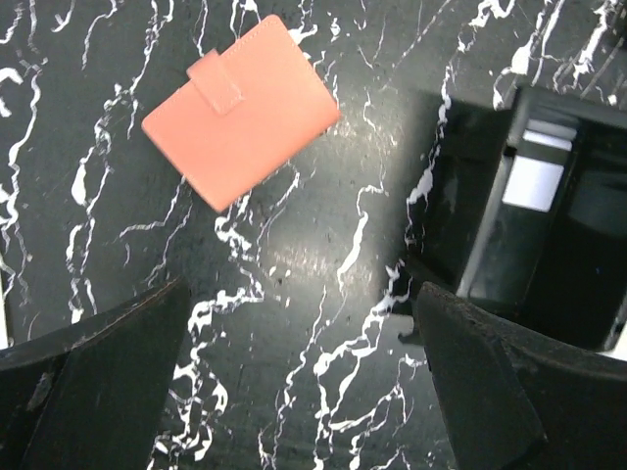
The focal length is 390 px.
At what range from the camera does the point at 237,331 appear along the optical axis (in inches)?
11.85

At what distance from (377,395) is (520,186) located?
20.5 centimetres

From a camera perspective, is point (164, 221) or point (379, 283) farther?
point (379, 283)

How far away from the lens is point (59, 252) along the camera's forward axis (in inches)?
10.70

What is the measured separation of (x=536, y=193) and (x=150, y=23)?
29.5cm

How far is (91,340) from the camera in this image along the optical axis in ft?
0.28

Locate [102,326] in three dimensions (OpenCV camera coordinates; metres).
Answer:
(-0.050, 0.022, 0.093)

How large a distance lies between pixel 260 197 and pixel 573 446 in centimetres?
23.4

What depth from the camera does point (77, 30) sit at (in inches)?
9.33

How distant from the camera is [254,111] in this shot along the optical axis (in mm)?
234

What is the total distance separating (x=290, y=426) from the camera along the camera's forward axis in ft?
1.08

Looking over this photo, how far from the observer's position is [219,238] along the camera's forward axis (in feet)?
0.92

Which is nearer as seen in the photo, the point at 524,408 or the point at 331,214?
the point at 524,408

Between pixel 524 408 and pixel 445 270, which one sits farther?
pixel 445 270

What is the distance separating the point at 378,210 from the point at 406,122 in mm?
65

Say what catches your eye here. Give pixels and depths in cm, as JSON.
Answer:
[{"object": "card holder", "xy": [240, 113], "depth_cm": 23.4}]

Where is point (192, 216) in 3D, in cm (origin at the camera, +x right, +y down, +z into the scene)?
(-8.1, -1.5, 27.4)

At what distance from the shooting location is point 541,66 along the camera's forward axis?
0.27 m
